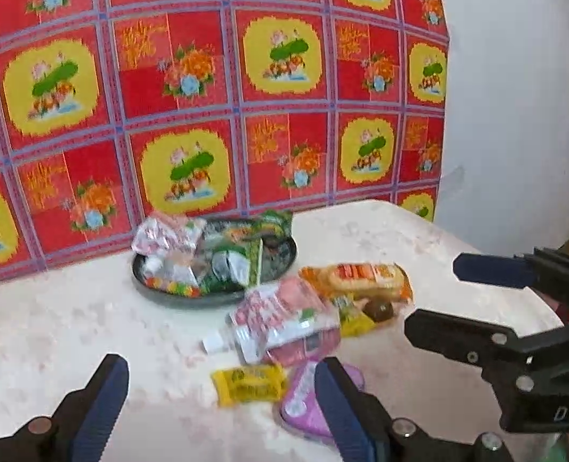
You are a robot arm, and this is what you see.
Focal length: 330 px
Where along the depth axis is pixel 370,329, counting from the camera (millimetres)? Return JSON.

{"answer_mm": 264}

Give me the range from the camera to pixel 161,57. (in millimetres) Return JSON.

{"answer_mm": 331}

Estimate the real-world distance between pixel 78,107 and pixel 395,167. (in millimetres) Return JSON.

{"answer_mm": 506}

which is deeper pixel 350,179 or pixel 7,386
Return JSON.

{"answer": "pixel 350,179"}

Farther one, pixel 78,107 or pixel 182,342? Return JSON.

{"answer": "pixel 78,107"}

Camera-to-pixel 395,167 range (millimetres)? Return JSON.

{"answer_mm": 567}

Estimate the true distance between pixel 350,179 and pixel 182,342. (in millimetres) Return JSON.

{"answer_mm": 387}

